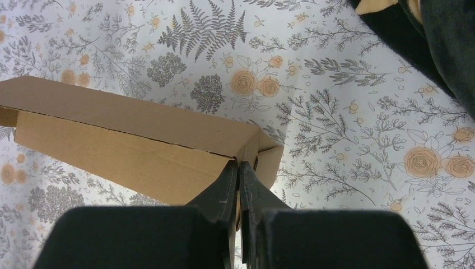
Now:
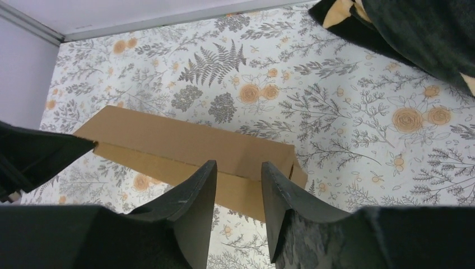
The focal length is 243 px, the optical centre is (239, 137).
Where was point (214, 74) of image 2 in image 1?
[203, 46]
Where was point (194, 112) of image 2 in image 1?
[173, 90]
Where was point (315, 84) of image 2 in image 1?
[325, 91]
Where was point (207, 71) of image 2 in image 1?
[195, 39]
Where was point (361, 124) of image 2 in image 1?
[367, 154]
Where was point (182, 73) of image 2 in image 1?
[164, 34]
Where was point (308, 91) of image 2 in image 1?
[315, 97]
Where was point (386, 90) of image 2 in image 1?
[409, 120]
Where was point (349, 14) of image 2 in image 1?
[395, 1]
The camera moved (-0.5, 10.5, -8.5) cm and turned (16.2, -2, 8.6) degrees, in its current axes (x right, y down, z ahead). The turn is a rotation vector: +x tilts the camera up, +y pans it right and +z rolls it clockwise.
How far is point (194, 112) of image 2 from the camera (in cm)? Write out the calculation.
Same point in image 1: (173, 90)
Lens distortion: small
Without the rotation = (173, 90) rotated by (-16.2, 2, -8.6) degrees = (182, 169)
Shift in y = 169 - 112 = 57 px
Pixels from centre = 169 - 137 = 32 px
Depth = (focal length * move down - pixels from centre * move ahead) / shift = (243 * 10.5 - 32 * (-8.5)) / 57 = (2551.5 - (-272)) / 57 = 2823.5 / 57 = 49.5 cm
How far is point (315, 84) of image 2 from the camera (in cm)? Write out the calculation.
Same point in image 1: (325, 91)
Lens distortion: small
Without the rotation = (325, 91) rotated by (-16.2, 2, -8.6) degrees = (330, 147)
Shift in y = 147 - 84 = 63 px
Pixels from centre = 147 - 137 = 10 px
Depth = (focal length * move down - pixels from centre * move ahead) / shift = (243 * 10.5 - 10 * (-8.5)) / 63 = (2551.5 - (-85)) / 63 = 2636.5 / 63 = 41.8 cm
